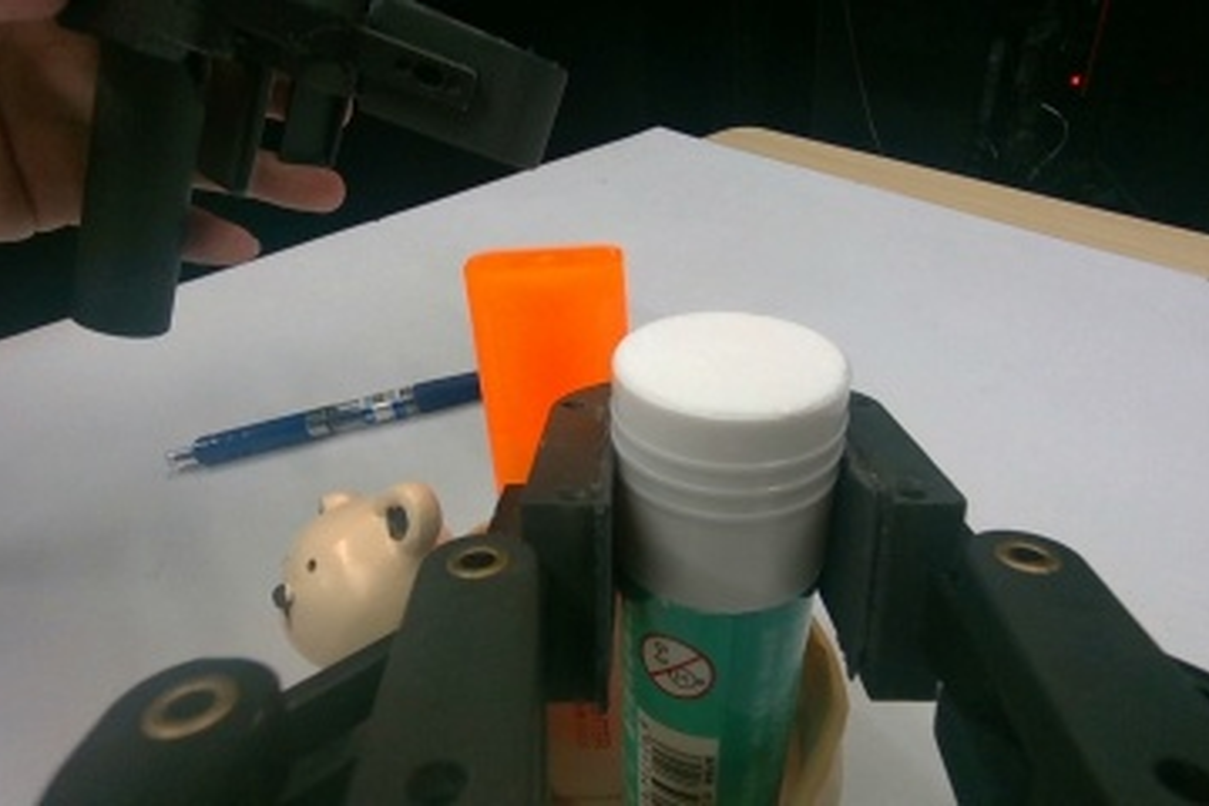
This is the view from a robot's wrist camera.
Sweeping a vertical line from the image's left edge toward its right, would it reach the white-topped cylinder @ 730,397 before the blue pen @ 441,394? No.
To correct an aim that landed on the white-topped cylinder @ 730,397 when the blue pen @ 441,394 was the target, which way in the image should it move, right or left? Left.
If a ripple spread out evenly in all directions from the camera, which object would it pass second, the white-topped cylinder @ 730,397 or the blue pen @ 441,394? The blue pen.
